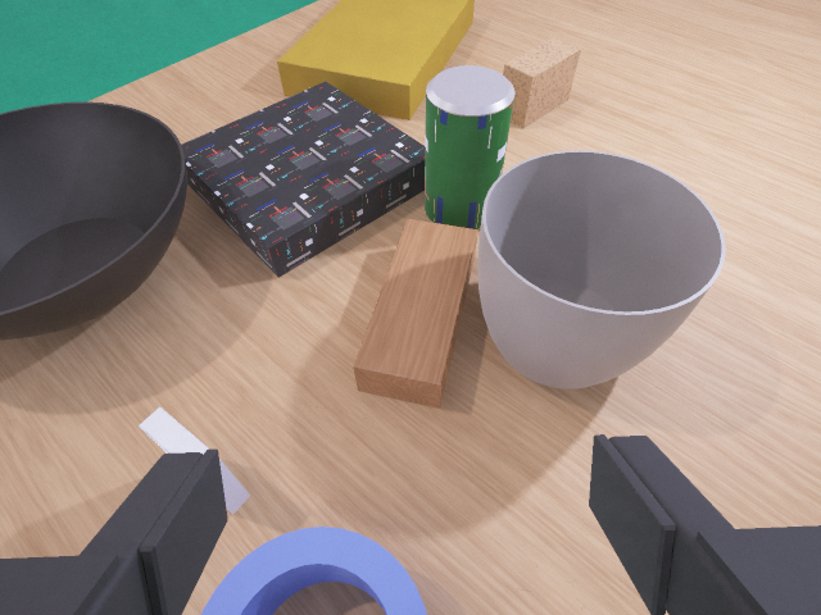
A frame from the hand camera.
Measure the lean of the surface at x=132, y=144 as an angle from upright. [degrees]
30
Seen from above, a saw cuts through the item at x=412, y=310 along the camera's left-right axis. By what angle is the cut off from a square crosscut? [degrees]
15
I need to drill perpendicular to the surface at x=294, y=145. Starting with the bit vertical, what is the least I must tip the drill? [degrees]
0
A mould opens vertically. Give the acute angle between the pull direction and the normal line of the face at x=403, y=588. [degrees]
0
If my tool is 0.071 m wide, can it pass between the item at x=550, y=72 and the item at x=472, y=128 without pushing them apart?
yes
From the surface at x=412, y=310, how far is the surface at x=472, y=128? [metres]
0.139
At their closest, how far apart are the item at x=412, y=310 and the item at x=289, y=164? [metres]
0.045
